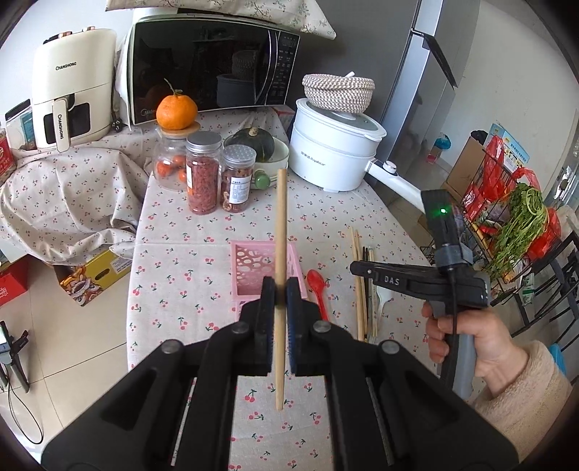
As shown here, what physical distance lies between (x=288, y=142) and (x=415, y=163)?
0.723 meters

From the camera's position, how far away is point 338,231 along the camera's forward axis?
0.452 meters

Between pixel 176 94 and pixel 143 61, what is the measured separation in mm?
122

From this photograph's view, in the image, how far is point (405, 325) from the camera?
1.025ft

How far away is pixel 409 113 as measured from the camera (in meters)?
0.508

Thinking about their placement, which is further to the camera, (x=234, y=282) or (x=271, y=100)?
(x=271, y=100)

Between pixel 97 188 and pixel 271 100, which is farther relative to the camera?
pixel 271 100

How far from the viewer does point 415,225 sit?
109.4 cm

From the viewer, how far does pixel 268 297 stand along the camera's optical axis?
10.0 centimetres

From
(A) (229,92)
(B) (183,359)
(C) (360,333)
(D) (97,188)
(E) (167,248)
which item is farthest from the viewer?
(A) (229,92)

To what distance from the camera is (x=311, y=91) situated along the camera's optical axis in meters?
0.438

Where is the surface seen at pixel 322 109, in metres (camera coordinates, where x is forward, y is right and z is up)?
(0.467, 0.101, 0.280)

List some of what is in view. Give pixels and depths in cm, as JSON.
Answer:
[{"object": "microwave", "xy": [214, 69], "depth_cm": 41.2}, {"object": "pink perforated basket", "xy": [250, 270], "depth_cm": 29.0}, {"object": "squash", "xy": [270, 152], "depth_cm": 46.5}, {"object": "wooden chopstick", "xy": [281, 225], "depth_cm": 14.6}, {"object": "white electric pot", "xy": [335, 152], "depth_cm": 45.3}]

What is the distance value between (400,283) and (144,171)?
22.89 inches

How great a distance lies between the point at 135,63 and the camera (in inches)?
10.99

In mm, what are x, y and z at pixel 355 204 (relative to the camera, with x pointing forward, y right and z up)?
(530, 189, 57)

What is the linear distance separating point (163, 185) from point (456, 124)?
2.893 meters

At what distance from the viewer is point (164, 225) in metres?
0.364
